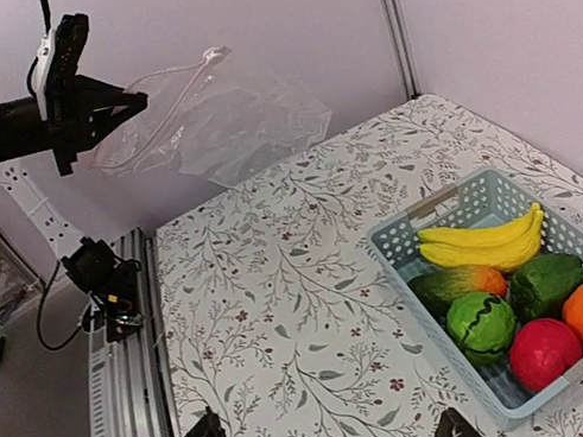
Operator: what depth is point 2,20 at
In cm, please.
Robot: 56.7 cm
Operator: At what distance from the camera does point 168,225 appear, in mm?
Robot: 854 mm
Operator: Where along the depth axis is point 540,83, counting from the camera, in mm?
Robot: 536 mm
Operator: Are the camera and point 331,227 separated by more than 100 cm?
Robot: no
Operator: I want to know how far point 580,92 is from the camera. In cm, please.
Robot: 46.6 cm
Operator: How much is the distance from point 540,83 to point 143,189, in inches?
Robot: 31.7 in
